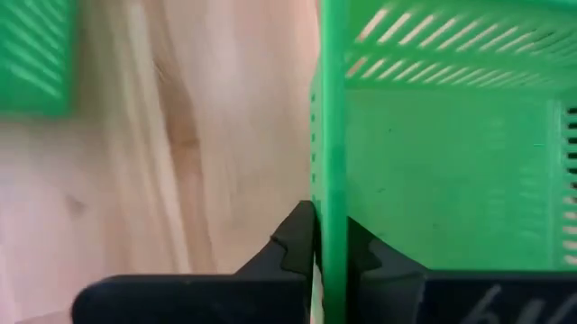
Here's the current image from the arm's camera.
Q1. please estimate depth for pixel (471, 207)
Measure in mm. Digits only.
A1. 166

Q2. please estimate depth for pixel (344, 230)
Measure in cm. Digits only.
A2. 7.5

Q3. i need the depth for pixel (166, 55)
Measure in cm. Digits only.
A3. 15.7

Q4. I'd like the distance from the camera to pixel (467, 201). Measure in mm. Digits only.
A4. 166

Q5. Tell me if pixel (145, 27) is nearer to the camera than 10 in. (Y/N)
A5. Y

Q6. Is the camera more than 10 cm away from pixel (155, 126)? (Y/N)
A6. Y

